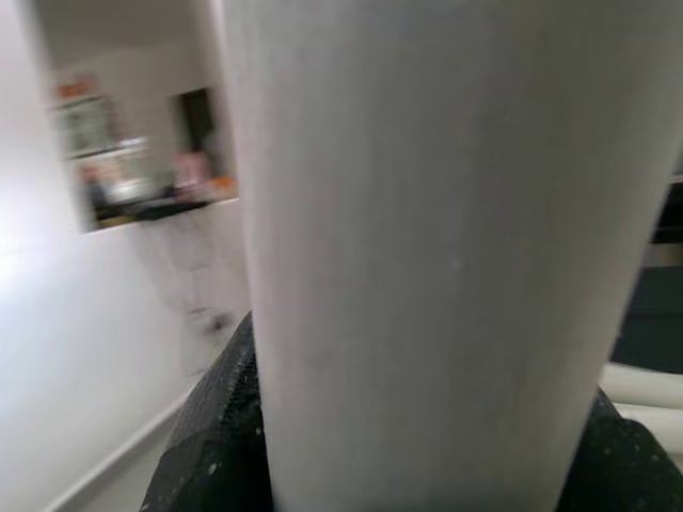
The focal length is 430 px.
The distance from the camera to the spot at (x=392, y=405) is 5 cm.
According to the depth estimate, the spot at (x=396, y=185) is 5 cm from the camera.
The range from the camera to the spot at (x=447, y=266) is 5 cm.
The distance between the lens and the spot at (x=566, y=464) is 6 cm.
